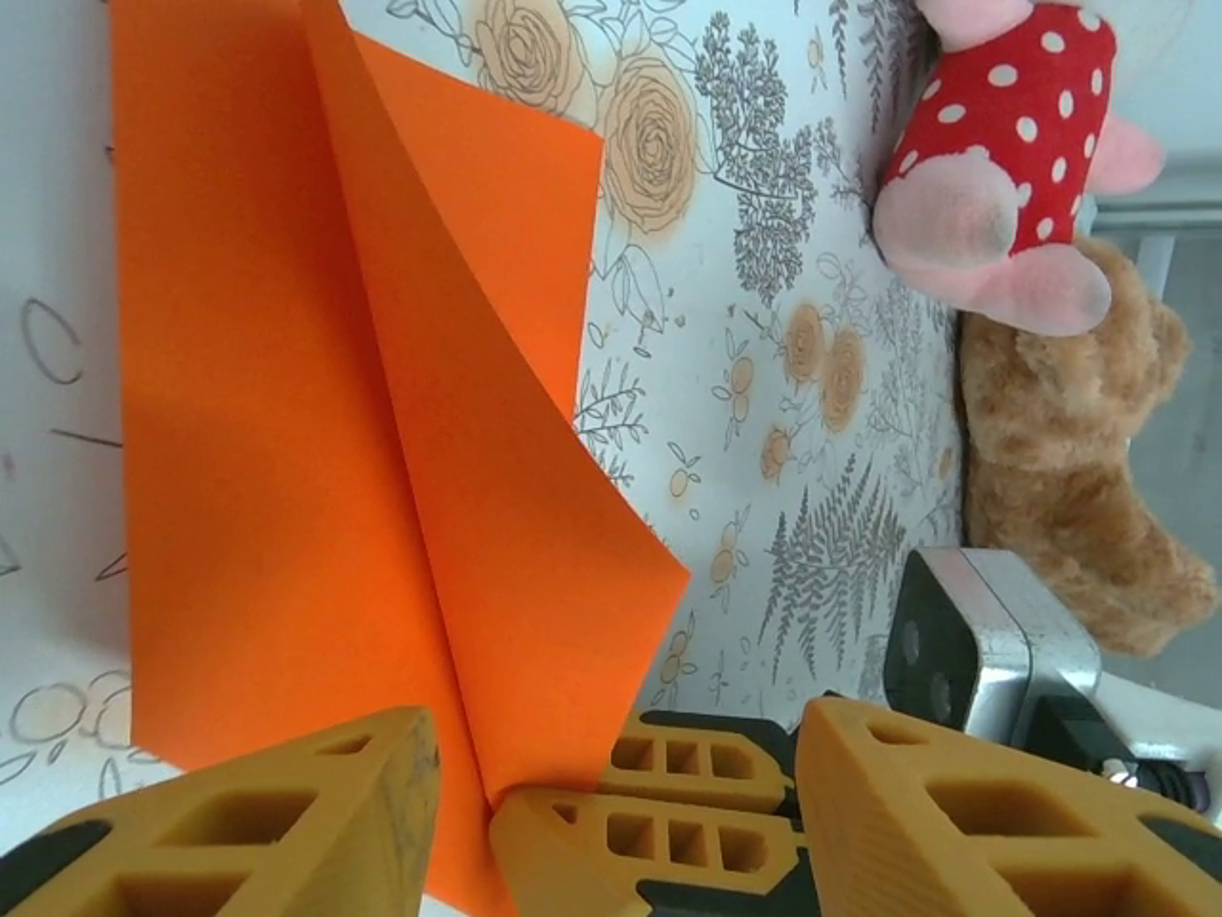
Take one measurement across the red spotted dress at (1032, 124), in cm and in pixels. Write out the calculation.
Real size ≈ 6.1 cm
Endpoints: (932, 79), (1092, 152)
Size in pixels = √((1092 − 932)² + (152 − 79)²) = 176 px
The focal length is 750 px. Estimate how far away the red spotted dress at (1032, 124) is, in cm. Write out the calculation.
Distance = focal length × real size / size in pixels = 750 × 6.1 / 176 = 26.0 cm
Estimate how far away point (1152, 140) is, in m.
0.287
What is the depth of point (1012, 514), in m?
0.429
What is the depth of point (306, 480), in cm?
11.7
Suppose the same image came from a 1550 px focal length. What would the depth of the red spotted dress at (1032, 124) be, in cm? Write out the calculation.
Distance = focal length × real size / size in pixels = 1550 × 6.1 / 176 = 53.7 cm
